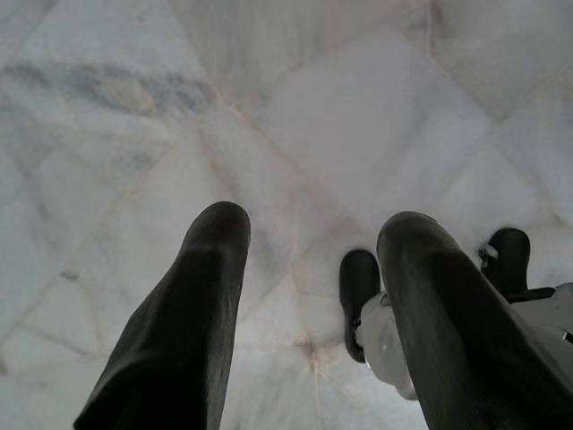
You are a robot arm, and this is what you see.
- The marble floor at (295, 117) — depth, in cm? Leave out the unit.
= 63.5
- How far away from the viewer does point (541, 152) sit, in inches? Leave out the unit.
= 24.4
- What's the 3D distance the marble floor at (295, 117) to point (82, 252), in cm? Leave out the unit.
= 46.4
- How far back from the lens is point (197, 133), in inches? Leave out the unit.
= 25.5
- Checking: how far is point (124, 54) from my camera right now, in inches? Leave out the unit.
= 25.8
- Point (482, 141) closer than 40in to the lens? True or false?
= true
